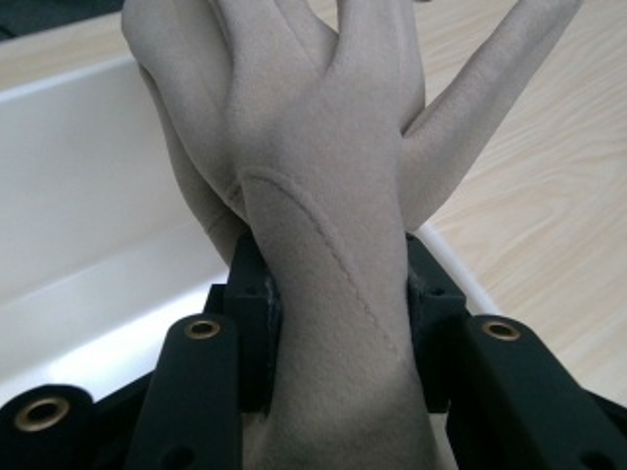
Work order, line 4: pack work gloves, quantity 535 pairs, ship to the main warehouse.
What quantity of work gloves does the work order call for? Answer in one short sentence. The work order calls for 535 pairs.
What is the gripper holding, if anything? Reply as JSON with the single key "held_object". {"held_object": "glove"}
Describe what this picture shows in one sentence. A black gripper pinches a greyish-tan fabric glove above a white tray or box on a light wood-grain surface.
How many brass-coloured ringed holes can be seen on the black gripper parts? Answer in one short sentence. There are three brass-coloured ringed holes.
Quick check: how far is the spot at pixel (486, 169) from the glove at (324, 214)? A rough figure will do. 330 mm
Determine whether the glove at (324, 214) or the spot at pixel (486, 169) is closer to the camera. The glove at (324, 214)
Is the spot at pixel (26, 163) at a shallower depth than the spot at pixel (167, 255)? Yes or no? Yes
